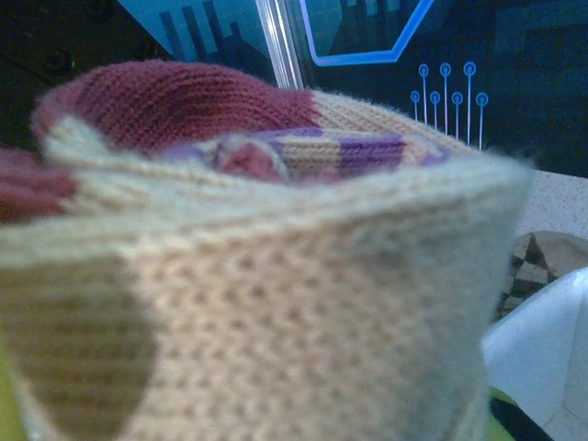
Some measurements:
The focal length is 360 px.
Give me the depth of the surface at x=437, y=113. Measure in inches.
~21.2 in
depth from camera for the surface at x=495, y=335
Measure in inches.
~6.0 in
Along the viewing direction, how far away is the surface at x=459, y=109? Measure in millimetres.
~506 mm
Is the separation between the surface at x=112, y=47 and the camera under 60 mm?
Nope
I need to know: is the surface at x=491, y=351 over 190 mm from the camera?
Nope
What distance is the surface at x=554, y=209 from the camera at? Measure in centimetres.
~37.6 cm
